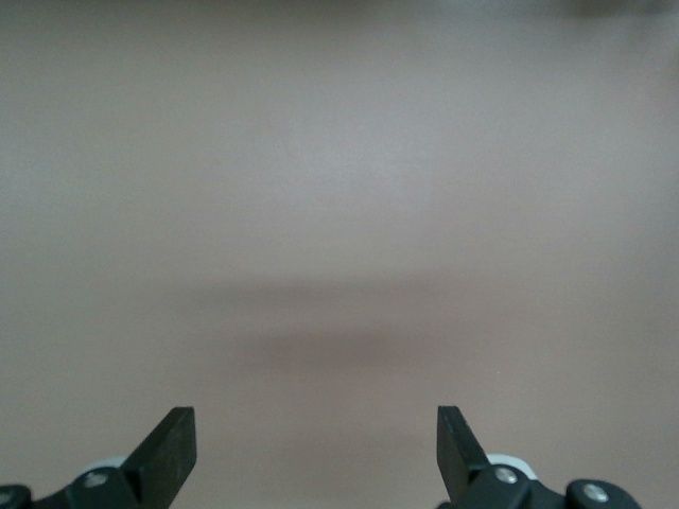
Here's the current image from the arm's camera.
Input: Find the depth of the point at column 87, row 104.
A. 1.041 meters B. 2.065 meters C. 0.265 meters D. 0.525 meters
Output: D. 0.525 meters
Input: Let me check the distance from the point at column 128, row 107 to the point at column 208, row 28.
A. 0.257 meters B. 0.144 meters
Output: B. 0.144 meters
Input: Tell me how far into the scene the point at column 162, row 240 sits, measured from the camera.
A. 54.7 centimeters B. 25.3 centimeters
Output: A. 54.7 centimeters
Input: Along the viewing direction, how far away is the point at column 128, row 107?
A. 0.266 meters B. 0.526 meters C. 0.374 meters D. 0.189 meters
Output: B. 0.526 meters
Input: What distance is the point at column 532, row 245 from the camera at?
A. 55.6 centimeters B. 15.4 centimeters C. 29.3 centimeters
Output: A. 55.6 centimeters
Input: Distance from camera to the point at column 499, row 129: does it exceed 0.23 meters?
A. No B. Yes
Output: B. Yes
